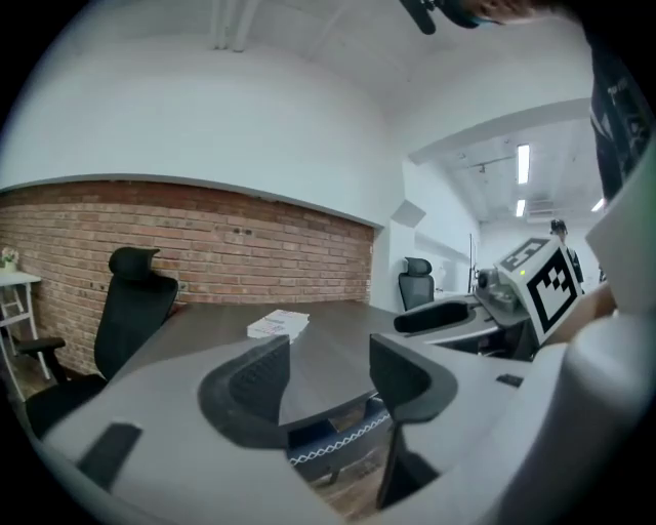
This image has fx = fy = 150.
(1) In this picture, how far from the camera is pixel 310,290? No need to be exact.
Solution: 107 centimetres
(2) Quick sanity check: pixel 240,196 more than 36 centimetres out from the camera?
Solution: Yep
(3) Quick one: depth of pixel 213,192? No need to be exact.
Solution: 74 centimetres
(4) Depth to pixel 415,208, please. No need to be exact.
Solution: 122 centimetres
